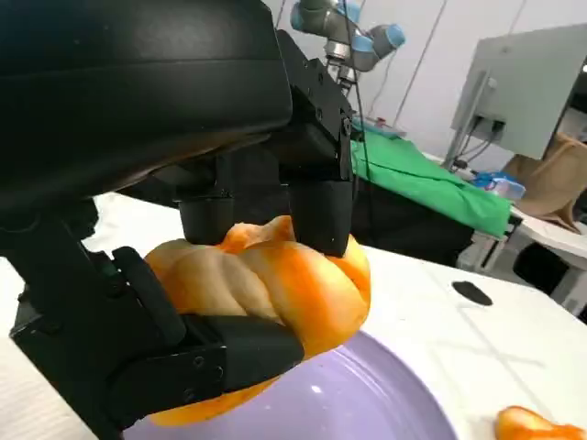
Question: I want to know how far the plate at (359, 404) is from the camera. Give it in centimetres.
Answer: 25.0 cm.

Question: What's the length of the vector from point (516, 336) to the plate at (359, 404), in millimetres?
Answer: 294 mm.

